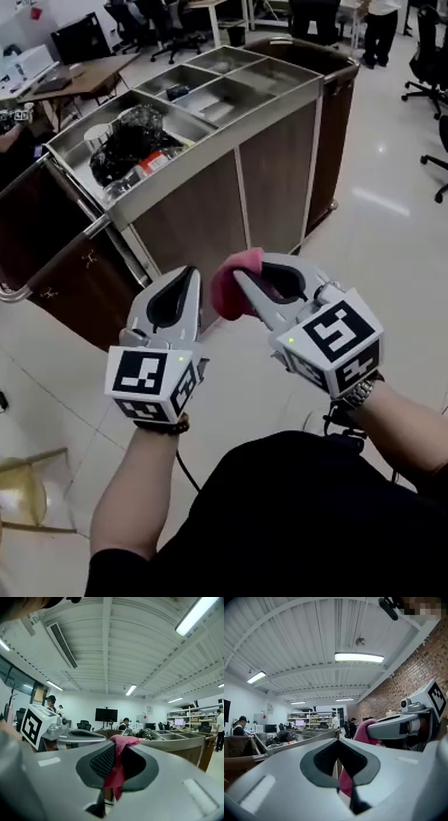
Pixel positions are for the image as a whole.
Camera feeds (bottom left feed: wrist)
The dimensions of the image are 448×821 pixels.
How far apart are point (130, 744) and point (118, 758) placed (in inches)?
1.15

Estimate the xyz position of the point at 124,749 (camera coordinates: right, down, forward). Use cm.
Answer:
(1.7, 6.1, 9.0)

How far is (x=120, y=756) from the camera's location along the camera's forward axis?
9.1 centimetres

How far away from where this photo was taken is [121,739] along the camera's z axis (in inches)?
3.82

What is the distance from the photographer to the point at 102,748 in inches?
2.93

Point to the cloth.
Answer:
(117,765)

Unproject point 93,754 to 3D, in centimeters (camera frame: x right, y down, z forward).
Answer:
(-2.1, 4.9, 6.4)

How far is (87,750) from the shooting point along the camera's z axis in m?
0.07

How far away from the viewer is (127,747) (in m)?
0.09

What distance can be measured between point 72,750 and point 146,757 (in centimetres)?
8.0

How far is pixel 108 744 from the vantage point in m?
0.09

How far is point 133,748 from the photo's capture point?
0.08 m

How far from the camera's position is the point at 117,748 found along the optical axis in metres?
0.09
